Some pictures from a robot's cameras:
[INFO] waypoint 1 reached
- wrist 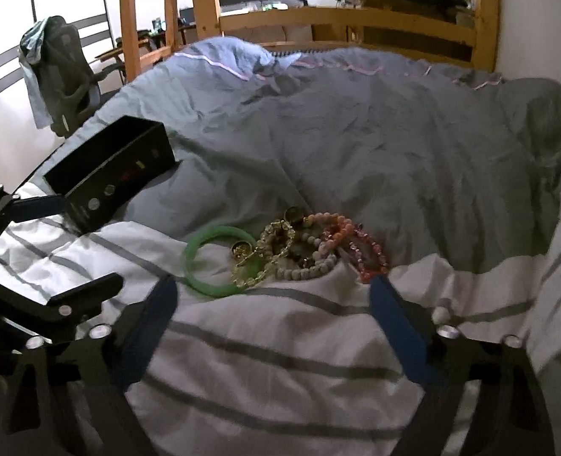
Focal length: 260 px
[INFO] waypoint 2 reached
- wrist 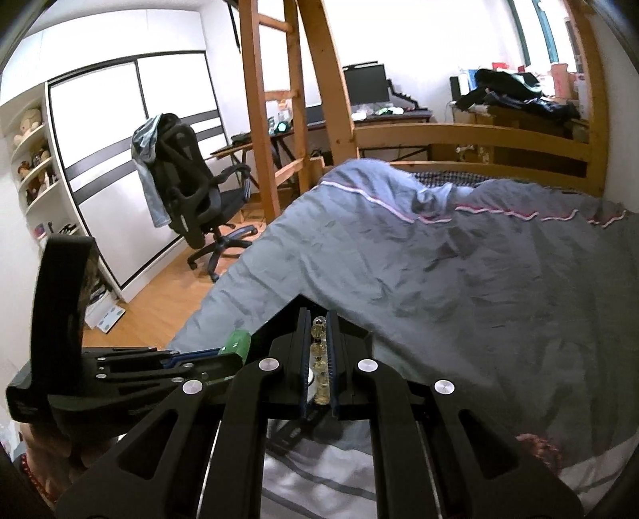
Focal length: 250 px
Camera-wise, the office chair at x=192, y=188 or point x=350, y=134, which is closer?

point x=350, y=134

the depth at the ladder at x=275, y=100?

643 mm

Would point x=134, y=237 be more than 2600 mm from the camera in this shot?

no

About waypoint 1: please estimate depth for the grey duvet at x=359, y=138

343 mm

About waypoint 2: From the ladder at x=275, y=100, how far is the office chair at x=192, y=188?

892 mm

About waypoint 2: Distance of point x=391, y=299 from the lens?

362 mm

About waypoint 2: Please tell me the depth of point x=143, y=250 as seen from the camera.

1681 mm

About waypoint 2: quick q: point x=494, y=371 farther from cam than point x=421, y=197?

no

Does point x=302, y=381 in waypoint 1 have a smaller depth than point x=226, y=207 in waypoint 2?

yes

